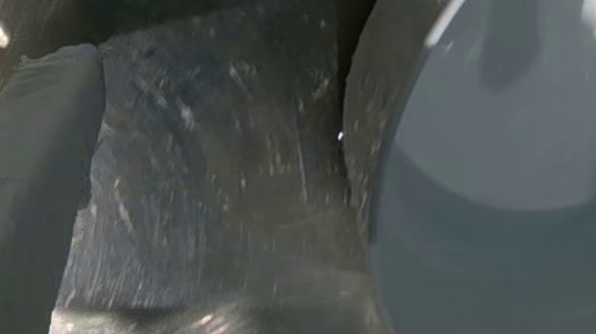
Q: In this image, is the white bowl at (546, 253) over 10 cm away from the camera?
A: yes
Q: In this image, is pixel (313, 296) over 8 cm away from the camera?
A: yes
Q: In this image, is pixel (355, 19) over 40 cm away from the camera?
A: no
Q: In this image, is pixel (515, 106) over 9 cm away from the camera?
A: yes
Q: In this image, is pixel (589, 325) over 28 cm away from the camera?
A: no
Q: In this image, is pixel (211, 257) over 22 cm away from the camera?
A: no
